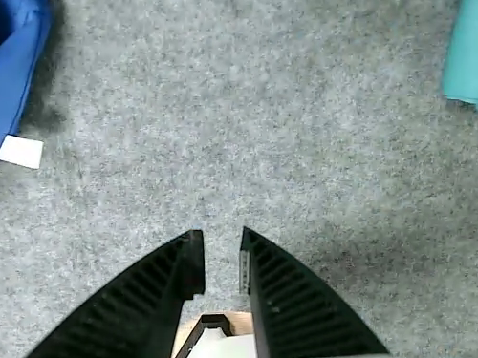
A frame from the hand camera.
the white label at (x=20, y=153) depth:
7.9 inches
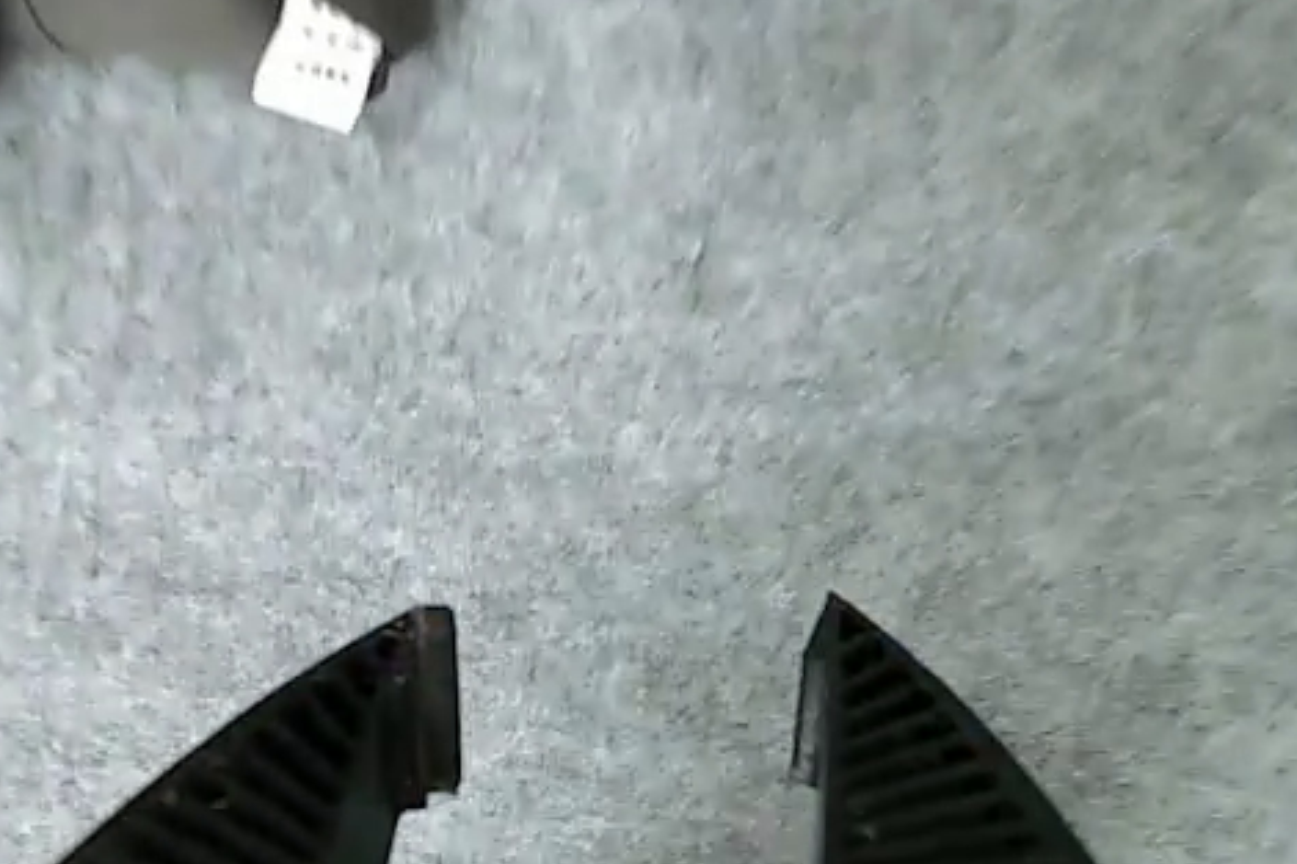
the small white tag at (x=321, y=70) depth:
5.9 inches
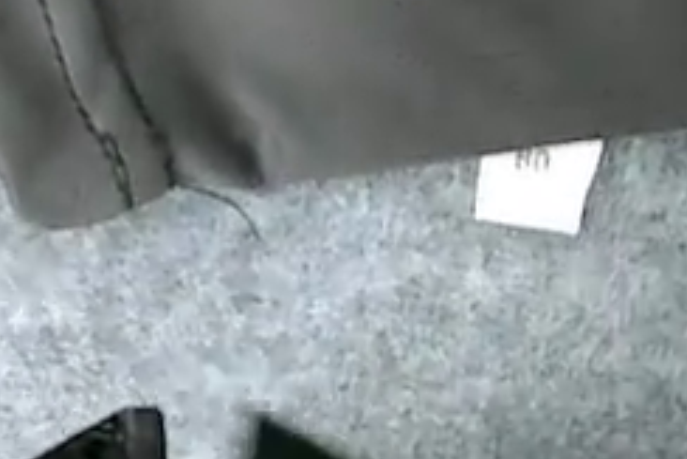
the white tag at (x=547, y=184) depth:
7.2 inches
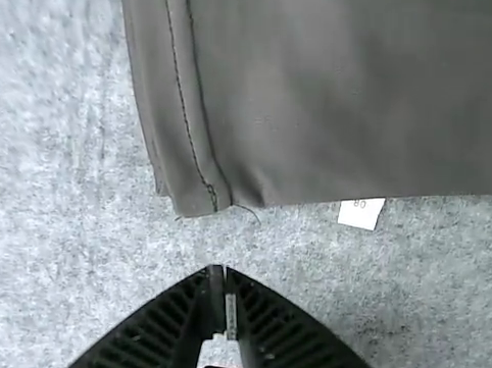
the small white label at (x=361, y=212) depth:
7.3 inches
